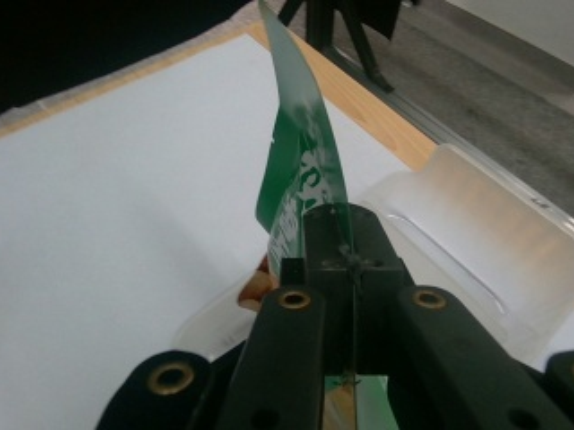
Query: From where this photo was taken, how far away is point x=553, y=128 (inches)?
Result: 50.8 inches
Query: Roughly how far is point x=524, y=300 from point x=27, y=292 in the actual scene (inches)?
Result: 15.1 inches
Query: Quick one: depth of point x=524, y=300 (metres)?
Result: 0.278 metres
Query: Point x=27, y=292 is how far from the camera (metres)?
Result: 0.316 metres
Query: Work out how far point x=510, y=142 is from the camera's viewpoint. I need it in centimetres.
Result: 126.6 centimetres
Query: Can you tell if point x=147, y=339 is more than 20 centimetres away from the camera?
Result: yep
